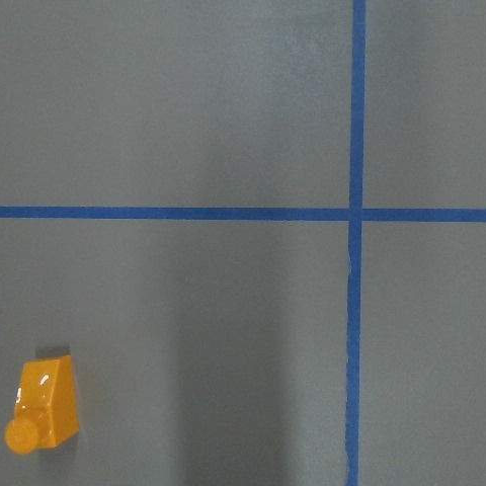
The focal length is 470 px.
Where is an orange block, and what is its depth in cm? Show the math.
Location: (46, 420)
Opposite edges: (34, 361), (43, 447)
Span in the image = √((43 − 34)² + (447 − 361)²) = 86 px
Real span ≈ 6.6 cm
Depth = focal length × real span / span in the image = 470 × 6.6 / 86 = 36.1 cm
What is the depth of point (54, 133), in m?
0.40
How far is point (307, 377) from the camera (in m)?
0.36
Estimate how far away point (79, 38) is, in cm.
40.2
